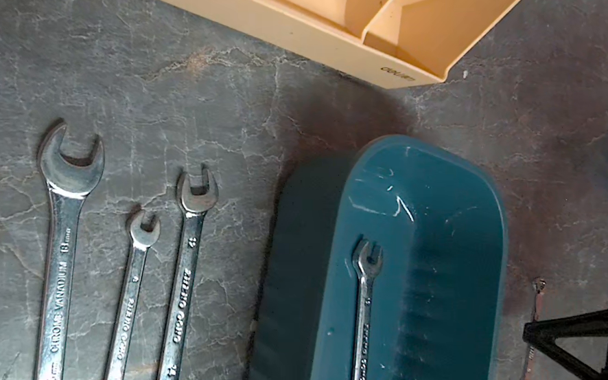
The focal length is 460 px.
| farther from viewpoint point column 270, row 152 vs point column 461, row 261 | point column 461, row 261 |
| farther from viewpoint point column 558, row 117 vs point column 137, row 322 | point column 558, row 117 |
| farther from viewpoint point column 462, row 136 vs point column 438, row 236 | point column 462, row 136 |
